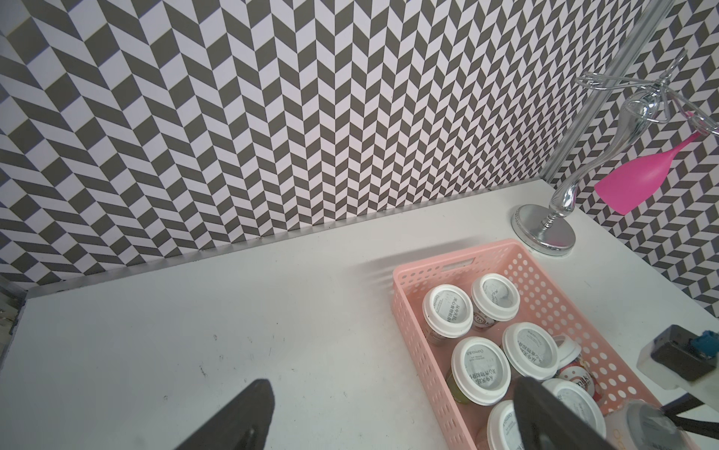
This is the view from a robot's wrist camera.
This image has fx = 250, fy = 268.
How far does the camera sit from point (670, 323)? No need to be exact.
50 cm.
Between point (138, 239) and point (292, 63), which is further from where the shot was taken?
Point (138, 239).
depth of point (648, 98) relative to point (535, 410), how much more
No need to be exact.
35 cm.
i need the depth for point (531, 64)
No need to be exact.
51 cm.
